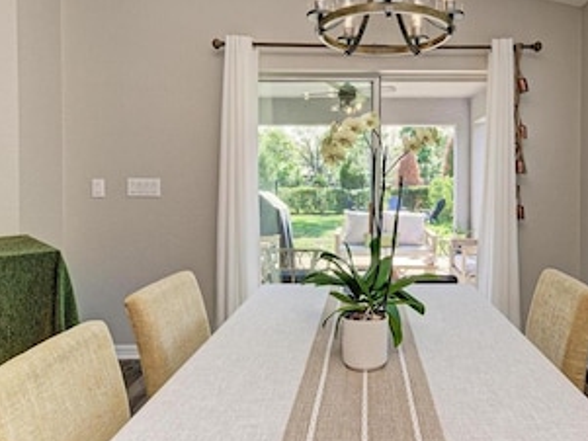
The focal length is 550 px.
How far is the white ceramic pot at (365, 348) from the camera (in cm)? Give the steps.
Opposite edges: (365, 318), (365, 371)
Actual size ~ 13.0 cm
Apparent size = 371 - 318 = 53 px
Depth = focal length * actual size / apparent size = 550 * 13.0 / 53 = 134.9 cm
